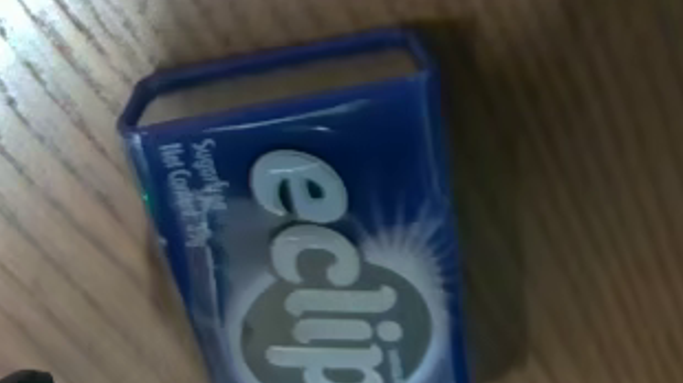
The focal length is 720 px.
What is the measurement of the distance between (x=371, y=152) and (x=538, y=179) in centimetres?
4.2

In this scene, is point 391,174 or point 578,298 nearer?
point 391,174

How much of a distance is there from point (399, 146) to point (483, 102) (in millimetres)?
28

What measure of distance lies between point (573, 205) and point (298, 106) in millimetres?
59

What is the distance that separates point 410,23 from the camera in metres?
0.10

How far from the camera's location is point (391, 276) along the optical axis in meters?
0.10

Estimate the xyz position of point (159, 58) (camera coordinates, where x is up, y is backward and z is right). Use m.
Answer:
(0.019, -0.104, -0.026)

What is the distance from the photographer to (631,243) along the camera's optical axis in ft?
0.42

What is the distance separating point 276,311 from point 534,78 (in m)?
0.05

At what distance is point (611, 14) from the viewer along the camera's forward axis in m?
0.10

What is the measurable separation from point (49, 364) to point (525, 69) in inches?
3.82

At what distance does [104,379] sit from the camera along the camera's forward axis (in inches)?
5.27

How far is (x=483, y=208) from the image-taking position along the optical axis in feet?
0.40

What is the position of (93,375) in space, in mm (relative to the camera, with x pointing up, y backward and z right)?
(-33, -133, -45)

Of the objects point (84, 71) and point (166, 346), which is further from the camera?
point (166, 346)

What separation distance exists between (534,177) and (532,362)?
0.139 ft

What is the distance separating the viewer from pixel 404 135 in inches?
3.42

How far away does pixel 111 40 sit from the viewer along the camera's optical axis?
10.2 centimetres

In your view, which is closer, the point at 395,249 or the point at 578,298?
the point at 395,249

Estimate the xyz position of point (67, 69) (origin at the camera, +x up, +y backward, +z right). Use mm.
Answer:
(18, -103, -39)

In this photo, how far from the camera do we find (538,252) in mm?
126
